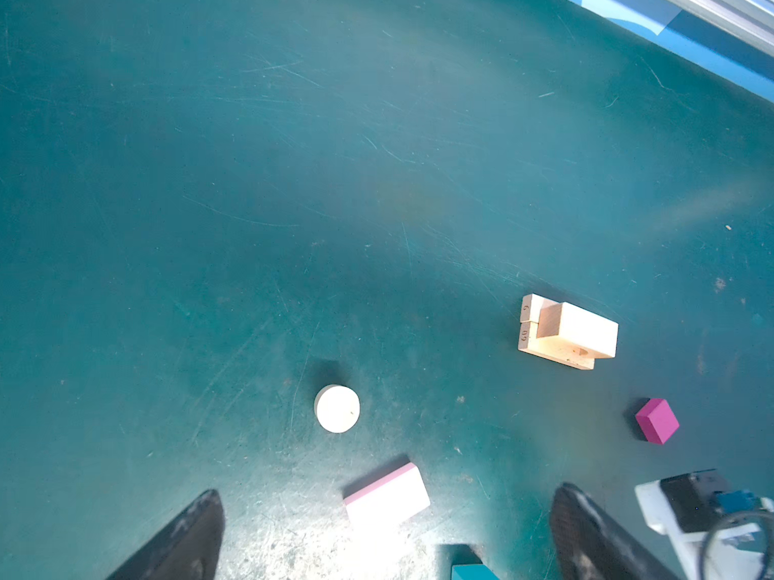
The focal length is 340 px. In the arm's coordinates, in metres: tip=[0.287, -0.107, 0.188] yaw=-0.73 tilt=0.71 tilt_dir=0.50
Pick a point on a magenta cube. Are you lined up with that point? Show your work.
Magenta cube: pixel (657, 420)
Going straight down, the gripper lands at: (318, 426)
Error right in the image ≈ 0.326 m
Error up in the image ≈ -0.005 m
Image right, in the arm's axes = (cos(yaw), sin(yaw)) = (cos(-0.73), sin(-0.73)) = (0.745, -0.667)
Image up, in the arm's axes = (-sin(yaw), cos(yaw)) = (0.667, 0.745)
Move = error right · image right + error up · image up = 0.326 · (0.745, -0.667) + (-0.005) · (0.667, 0.745) = (0.240, -0.221) m
New position = tip + move = (0.287, -0.107) + (0.240, -0.221) = (0.527, -0.328) m
Length of the move = √(0.240² + (-0.221)²) = 0.326 m
Lined up (within 0.02 m)? 0.326 ≥ 0.02, so no
